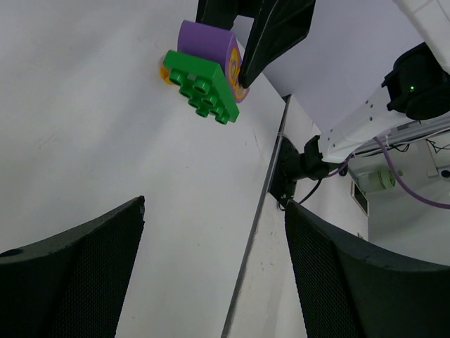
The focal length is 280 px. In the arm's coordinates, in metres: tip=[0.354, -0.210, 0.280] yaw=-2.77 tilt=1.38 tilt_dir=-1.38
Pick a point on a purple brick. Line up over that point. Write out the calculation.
Purple brick: at (208, 42)
Going straight down, the gripper lands at: (68, 251)
Offset right in the image ≈ -0.030 m (as if seen from straight overhead; perspective puts the point's pixel right of the landing spot)
Offset up in the image ≈ 0.075 m
Image right, in the arm's axes = (cos(yaw), sin(yaw)) = (cos(-2.77), sin(-2.77)) = (-0.932, -0.363)
Image up, in the arm's axes = (-sin(yaw), cos(yaw)) = (0.363, -0.932)
Move = offset right × image right + offset up × image up = -0.030 × (-0.932, -0.363) + 0.075 × (0.363, -0.932) = (0.055, -0.059) m
Target = tip + move = (0.354, -0.210) + (0.055, -0.059) = (0.409, -0.269) m
Distance to move = √(0.055² + (-0.059)²) = 0.081 m
Lined up before moving (within 0.02 m)? 0.081 ≥ 0.02, so no
